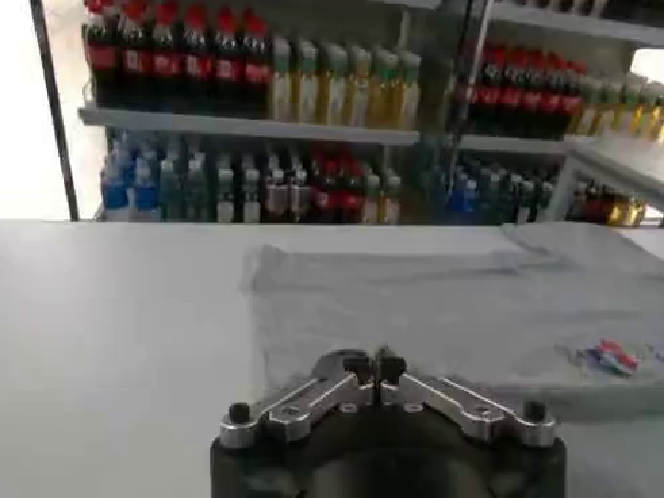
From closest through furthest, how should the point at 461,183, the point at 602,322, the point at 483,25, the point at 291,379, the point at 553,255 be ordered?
the point at 291,379, the point at 602,322, the point at 553,255, the point at 483,25, the point at 461,183

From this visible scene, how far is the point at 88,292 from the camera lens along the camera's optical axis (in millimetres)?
386

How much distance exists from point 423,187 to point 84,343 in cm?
112.6

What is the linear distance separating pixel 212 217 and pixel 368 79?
0.582 metres

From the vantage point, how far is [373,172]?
143.2 cm

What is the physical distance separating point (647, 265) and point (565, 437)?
354 mm

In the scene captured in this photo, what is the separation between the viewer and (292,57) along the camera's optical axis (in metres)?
1.187

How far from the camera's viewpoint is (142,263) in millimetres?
433

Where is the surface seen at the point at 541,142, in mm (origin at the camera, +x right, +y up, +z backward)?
(655, 331, -1372)

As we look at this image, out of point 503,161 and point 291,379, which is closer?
point 291,379

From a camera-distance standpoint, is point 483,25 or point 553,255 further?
point 483,25

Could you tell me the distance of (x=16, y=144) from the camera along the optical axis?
1.660m

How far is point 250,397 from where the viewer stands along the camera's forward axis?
0.306 m

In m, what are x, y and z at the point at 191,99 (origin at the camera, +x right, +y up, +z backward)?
(-0.361, 0.384, -1.162)

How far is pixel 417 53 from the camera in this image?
1.271 meters

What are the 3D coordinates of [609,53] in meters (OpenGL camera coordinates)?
(1.071, 0.754, -1.685)

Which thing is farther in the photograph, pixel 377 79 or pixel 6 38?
pixel 6 38

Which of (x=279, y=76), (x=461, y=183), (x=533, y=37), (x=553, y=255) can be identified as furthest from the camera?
(x=533, y=37)

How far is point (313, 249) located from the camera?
1.620ft

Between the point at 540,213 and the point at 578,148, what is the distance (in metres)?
0.363

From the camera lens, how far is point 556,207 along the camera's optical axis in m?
1.312

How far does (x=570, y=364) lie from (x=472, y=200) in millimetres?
1117

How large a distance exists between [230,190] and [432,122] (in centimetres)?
59.5
